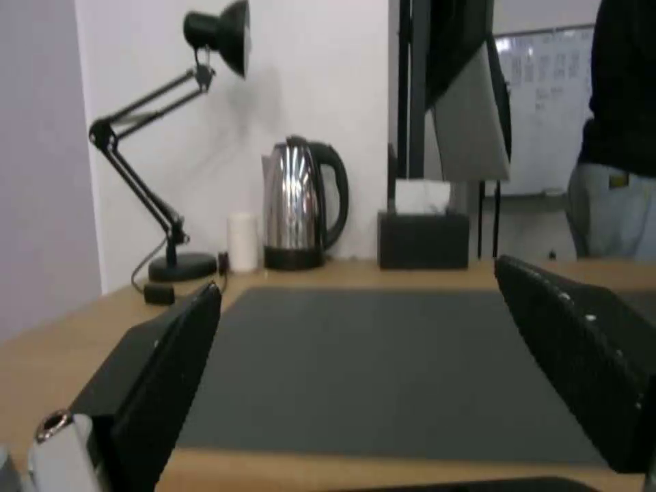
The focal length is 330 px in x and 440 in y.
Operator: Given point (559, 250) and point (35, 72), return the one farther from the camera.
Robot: Point (559, 250).
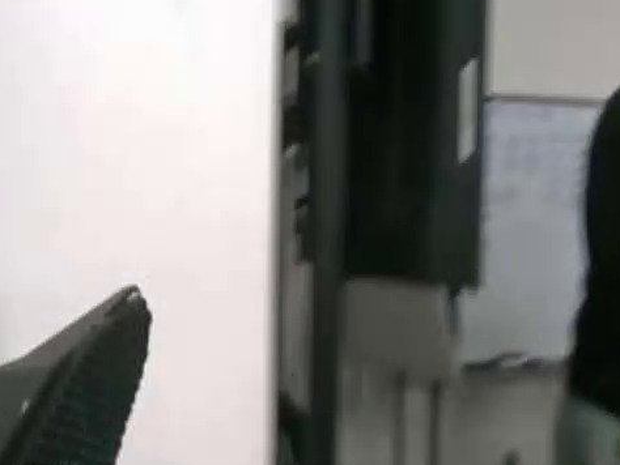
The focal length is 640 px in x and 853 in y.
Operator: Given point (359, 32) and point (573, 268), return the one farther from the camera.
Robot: Point (573, 268).
